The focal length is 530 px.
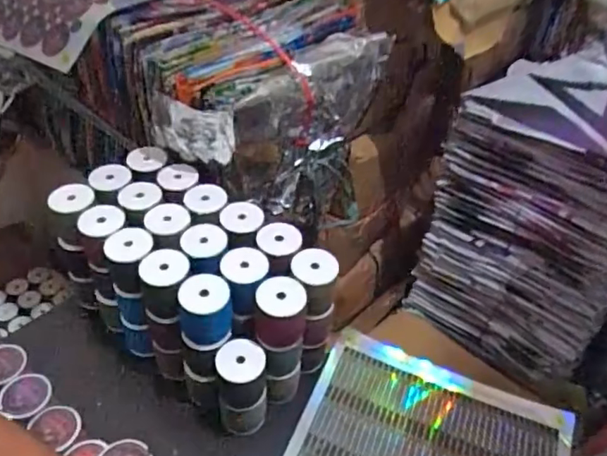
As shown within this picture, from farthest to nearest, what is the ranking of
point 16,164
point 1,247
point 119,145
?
point 1,247
point 16,164
point 119,145

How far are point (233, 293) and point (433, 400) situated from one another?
1.042 feet

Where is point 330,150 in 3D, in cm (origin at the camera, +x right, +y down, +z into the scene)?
(4.4, -12.8, 86.8)

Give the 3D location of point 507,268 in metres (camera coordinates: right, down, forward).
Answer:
(0.409, 0.081, 1.058)

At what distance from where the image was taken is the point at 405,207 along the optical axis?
1.448 metres

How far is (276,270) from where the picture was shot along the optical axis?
62.2cm

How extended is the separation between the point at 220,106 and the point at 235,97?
0.93 inches

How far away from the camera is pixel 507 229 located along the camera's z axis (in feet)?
3.370

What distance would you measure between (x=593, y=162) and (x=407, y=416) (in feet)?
1.666

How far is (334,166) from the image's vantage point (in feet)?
2.956

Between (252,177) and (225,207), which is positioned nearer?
(225,207)

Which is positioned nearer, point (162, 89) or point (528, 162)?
point (162, 89)

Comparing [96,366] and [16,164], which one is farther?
[16,164]

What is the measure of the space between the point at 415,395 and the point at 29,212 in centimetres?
99.0

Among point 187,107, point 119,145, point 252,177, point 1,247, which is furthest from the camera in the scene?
point 1,247

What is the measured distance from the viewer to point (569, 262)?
96.6cm

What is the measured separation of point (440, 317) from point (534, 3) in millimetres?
822

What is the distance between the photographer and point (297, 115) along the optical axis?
76.3 cm

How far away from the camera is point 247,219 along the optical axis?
0.668 metres

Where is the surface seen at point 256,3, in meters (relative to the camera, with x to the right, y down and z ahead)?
(-0.072, -0.349, 0.818)

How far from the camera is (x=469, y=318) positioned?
116.0 centimetres

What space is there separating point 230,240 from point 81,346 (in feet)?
0.918

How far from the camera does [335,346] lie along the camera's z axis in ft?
2.461
